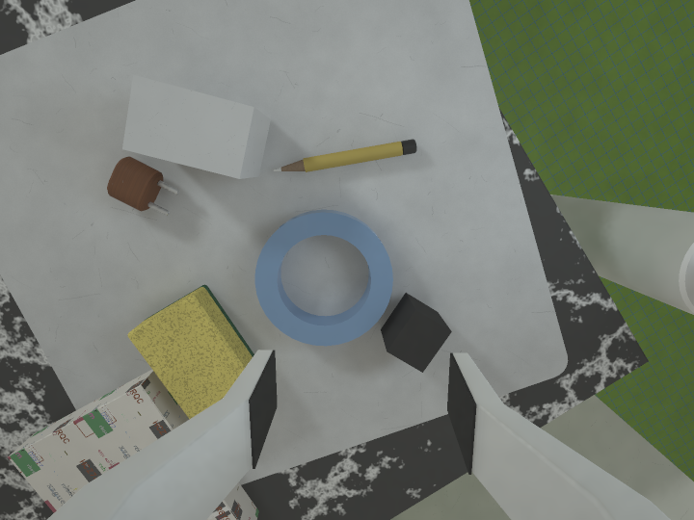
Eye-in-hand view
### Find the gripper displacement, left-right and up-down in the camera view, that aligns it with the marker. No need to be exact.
1 cm left, then 7 cm up

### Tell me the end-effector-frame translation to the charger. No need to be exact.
17 cm left, then 5 cm up, then 20 cm forward

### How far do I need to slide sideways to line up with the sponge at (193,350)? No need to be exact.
14 cm left

